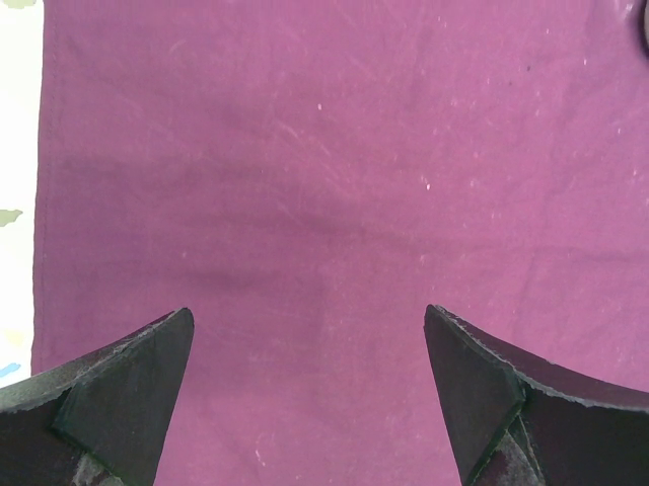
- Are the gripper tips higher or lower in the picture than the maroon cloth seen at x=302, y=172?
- lower
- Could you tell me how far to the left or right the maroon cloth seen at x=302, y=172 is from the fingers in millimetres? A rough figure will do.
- 8 mm left
